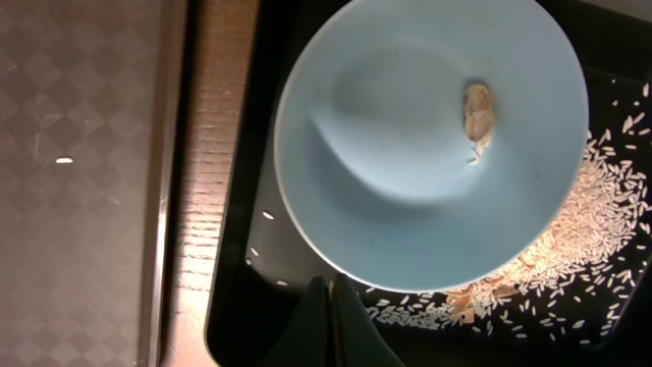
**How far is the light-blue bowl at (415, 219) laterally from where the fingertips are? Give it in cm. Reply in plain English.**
4.8 cm to the right to line up with the light-blue bowl at (415, 219).

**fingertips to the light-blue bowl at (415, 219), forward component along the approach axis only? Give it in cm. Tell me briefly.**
About 7.8 cm, forward only.

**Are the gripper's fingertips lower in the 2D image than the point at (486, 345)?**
No.

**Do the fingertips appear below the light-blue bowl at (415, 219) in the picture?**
Yes.

